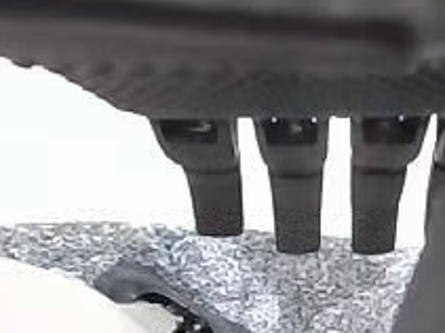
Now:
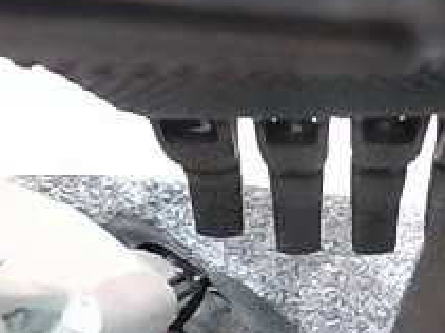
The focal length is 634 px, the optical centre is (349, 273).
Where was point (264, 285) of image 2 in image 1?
[266, 329]
